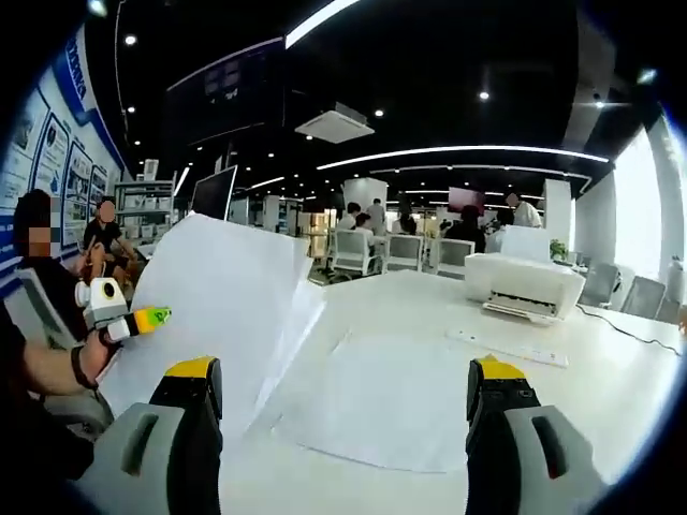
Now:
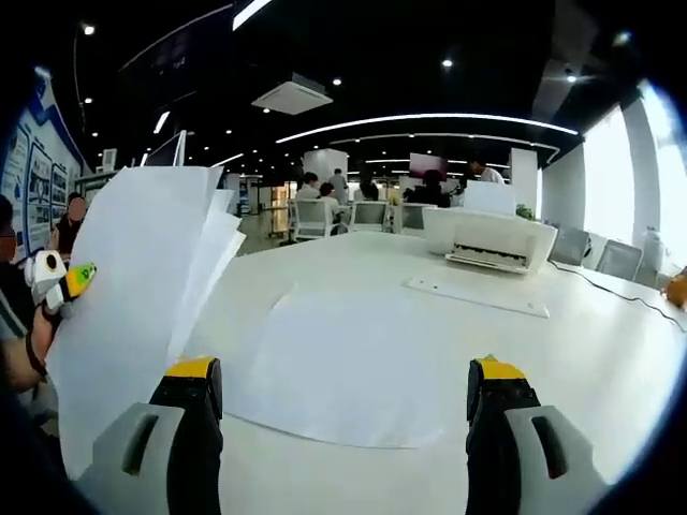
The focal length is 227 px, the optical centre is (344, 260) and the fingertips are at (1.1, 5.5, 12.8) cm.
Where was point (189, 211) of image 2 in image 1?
[275, 279]
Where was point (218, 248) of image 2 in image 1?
[305, 318]
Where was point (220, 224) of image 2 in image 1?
[306, 296]
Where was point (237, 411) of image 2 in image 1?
[307, 440]
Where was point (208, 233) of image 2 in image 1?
[297, 305]
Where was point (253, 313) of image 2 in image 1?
[314, 356]
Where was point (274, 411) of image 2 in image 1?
[336, 441]
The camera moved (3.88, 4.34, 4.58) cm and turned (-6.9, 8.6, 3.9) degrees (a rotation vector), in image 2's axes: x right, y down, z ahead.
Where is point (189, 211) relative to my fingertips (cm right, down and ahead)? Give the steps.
Match in image 1: (275, 279)
Lens distortion: too large to triangulate
Estimated depth ~ 16.4 cm
Right of the camera ~ -13.7 cm
Down from the camera ~ -4.3 cm
From the fingertips = (right, down, depth) - fingertips = (-13.7, -4.3, 16.4) - (1.1, 5.5, 12.8) = (-14.8, -9.8, 3.6) cm
Between the fingers? no
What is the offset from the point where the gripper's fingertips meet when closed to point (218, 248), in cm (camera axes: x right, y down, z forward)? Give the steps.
Match in image 1: (305, 318)
Lens distortion: too large to triangulate
Estimated depth ~ 16.9 cm
Right of the camera ~ -10.5 cm
Down from the camera ~ -1.0 cm
From the fingertips = (right, down, depth) - fingertips = (-10.5, -1.0, 16.9) - (1.1, 5.5, 12.8) = (-11.6, -6.5, 4.1) cm
Between the fingers? no
